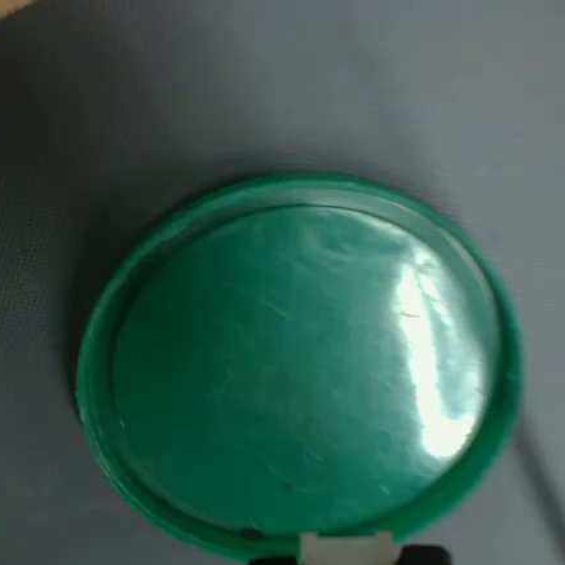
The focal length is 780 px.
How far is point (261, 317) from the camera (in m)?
0.153
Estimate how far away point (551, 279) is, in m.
0.160
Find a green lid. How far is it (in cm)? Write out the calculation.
Location: (292, 369)
Opposite edges: (76, 367), (520, 367)
Apparent span = 520 - 76 = 444 px
Real span: about 8.9 cm
Distance = focal length * real span / apparent span = 780 * 8.9 / 444 = 15.6 cm
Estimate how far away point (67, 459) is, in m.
0.167
